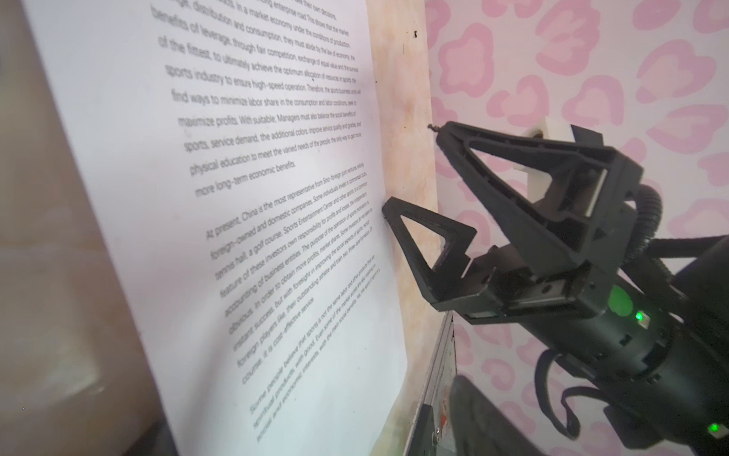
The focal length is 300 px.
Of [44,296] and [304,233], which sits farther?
[304,233]

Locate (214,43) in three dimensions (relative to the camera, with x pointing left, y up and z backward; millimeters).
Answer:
(51, 58, -94)

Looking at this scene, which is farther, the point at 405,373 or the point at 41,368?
the point at 405,373

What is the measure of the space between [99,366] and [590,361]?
0.735 feet

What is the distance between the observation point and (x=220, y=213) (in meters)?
0.096

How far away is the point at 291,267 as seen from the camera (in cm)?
13.2

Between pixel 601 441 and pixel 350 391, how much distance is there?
57.7 centimetres

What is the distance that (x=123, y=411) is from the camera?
0.070 m

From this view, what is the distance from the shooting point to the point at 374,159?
0.742 ft

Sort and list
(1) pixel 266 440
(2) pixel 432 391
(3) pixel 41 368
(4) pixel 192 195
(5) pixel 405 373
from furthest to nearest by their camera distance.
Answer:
1. (2) pixel 432 391
2. (5) pixel 405 373
3. (1) pixel 266 440
4. (4) pixel 192 195
5. (3) pixel 41 368

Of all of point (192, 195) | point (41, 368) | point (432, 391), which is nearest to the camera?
point (41, 368)

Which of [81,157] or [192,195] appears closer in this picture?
[81,157]

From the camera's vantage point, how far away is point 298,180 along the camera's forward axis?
0.451 feet

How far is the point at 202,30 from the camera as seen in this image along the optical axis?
9.0 cm

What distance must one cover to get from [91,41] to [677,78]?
21.54 inches

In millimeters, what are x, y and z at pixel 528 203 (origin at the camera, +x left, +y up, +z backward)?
(-72, 10, -143)

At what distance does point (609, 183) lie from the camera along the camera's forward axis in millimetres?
144

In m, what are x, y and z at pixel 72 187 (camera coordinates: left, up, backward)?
(0.066, 0.009, -0.060)

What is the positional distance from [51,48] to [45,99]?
1.1 centimetres

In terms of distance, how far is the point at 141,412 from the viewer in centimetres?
7.4

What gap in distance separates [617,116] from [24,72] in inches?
21.27

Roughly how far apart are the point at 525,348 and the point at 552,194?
1.539 feet

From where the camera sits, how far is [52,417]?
0.188 ft
